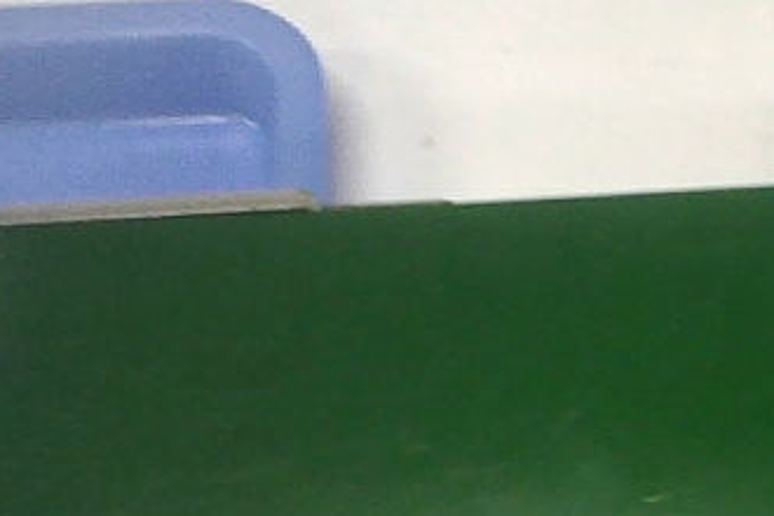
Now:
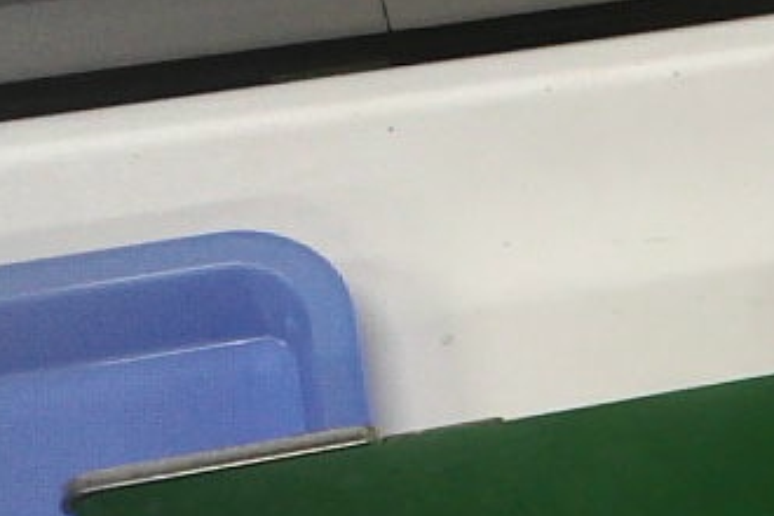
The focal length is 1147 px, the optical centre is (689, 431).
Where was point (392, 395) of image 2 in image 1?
[361, 189]
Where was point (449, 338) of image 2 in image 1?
[430, 142]
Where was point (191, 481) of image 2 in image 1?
[105, 227]
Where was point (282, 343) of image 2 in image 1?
[253, 124]
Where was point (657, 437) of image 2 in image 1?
[618, 238]
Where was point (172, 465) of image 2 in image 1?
[93, 207]
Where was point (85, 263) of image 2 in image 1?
[49, 12]
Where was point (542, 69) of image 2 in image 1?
out of view
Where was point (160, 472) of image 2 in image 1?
[80, 213]
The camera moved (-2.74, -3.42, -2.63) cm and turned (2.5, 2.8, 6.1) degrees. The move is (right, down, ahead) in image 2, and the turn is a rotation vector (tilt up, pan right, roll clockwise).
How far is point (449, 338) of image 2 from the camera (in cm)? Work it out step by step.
Match in image 1: (430, 142)
Lens distortion: small
With the camera's turn undone = (430, 142) rotated by (-2.5, -2.8, -6.1) degrees = (346, 223)
Parallax in y = 223 − 338 = -115 px
Pixels from centre = 223 − 431 = -208 px
Depth = (focal length × move down − pixels from centre × move ahead) / parallax = (1147 × (-3.42) − (-208) × (-2.63)) / (-115) = (-3922.74 − 547.04) / (-115) = -4469.78 / (-115) = 38.9 cm
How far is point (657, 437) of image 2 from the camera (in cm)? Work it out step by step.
Match in image 1: (618, 238)
Lens distortion: small
With the camera's turn undone = (618, 238) rotated by (-2.5, -2.8, -6.1) degrees = (545, 300)
Parallax in y = 300 − 437 = -137 px
Pixels from centre = 300 − 431 = -131 px
Depth = (focal length × move down − pixels from centre × move ahead) / parallax = (1147 × (-3.42) − (-131) × (-2.63)) / (-137) = (-3922.74 − 344.53) / (-137) = -4267.27 / (-137) = 31.1 cm
